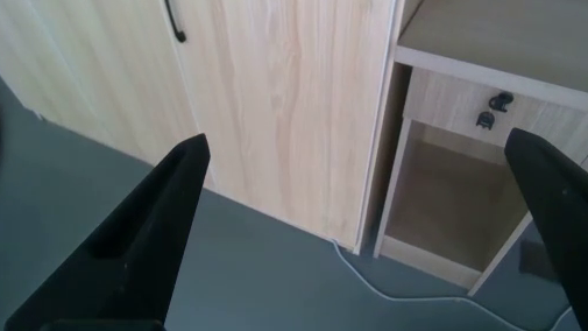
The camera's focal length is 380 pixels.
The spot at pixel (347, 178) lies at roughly 83.4cm from the camera.
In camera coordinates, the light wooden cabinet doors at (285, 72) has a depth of 70.5cm.
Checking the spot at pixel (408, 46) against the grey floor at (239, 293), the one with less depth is the spot at pixel (408, 46).
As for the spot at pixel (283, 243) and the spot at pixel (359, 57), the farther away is the spot at pixel (283, 243).
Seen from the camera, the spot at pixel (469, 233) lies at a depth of 98.2cm.
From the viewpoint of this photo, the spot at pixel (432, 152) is 114.4cm away.
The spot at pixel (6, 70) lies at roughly 127.9cm from the camera.
